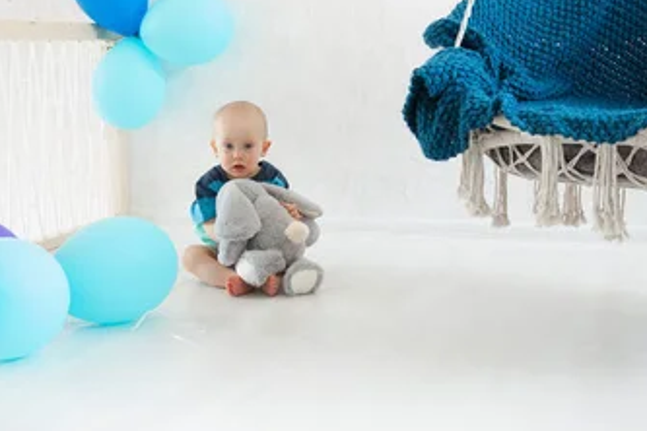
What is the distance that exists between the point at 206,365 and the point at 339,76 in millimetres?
1365

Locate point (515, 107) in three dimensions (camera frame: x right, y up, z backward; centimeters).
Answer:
(34, 19, -189)

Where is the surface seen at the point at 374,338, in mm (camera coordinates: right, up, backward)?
(95, -230, -2024)

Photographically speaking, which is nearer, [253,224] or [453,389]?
[453,389]

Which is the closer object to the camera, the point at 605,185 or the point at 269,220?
the point at 605,185

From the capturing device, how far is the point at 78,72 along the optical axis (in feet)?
10.2

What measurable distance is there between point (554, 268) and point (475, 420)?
3.45 ft

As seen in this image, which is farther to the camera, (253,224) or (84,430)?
(253,224)

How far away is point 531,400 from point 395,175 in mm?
1445

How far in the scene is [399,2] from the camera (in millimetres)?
2979

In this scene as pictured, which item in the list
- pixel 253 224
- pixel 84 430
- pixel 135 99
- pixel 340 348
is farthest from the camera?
pixel 135 99

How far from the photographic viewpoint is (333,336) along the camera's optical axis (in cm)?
204

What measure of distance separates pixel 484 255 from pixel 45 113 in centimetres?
132

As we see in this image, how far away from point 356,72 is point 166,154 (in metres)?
0.65

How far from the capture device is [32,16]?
3.31 m

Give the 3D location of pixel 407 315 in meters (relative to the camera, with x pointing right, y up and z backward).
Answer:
(0.17, -0.20, -2.18)

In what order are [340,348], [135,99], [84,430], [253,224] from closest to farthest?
[84,430] < [340,348] < [253,224] < [135,99]

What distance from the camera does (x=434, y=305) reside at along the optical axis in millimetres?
2255

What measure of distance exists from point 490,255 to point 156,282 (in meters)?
0.99

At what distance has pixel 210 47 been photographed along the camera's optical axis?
9.58 ft

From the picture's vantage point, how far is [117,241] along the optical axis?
2046 millimetres

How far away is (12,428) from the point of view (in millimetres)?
1627

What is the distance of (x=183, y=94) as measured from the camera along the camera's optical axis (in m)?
3.21
